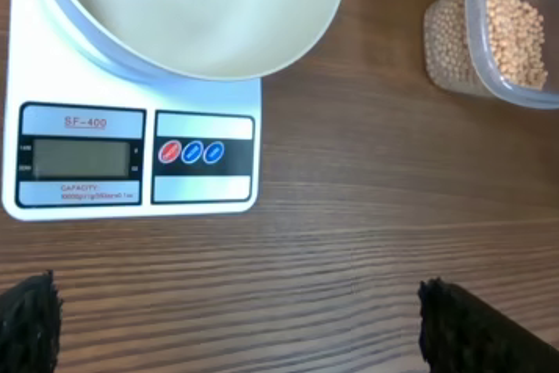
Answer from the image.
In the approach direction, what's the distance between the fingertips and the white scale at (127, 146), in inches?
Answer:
7.2
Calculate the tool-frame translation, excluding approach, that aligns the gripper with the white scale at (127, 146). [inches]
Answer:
2.8 to the left, 2.6 down
